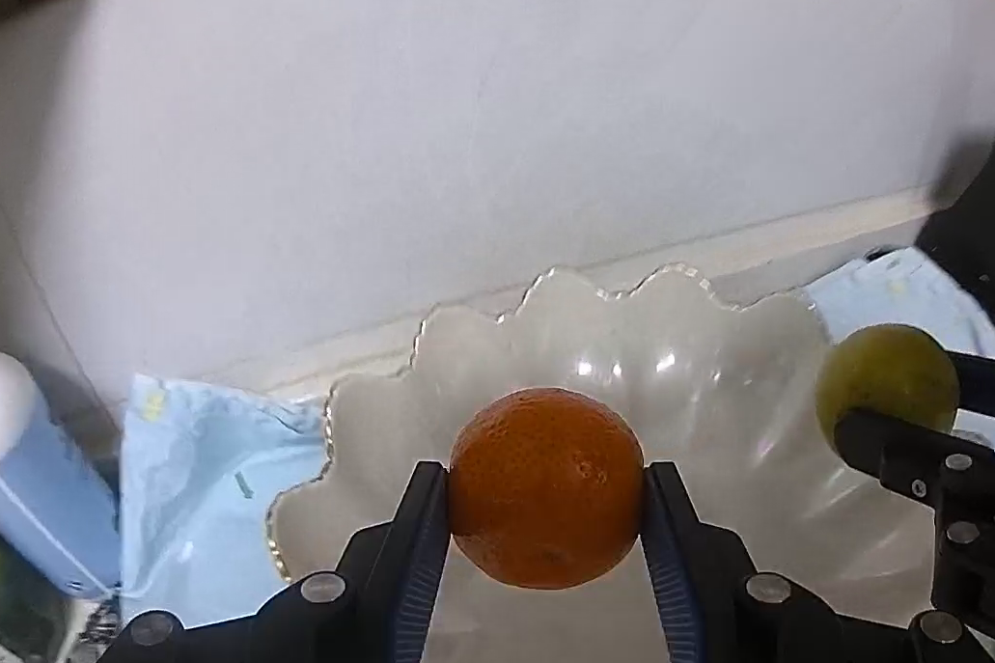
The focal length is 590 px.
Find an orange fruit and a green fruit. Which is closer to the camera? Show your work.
Orange fruit: at (548, 464), depth ≈ 10.8 cm
Green fruit: at (891, 369), depth ≈ 14.6 cm
Compare the depths: 10.8 < 14.6
Closer: orange fruit
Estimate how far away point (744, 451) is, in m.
0.276
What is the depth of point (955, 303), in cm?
34.5
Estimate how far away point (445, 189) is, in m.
0.255
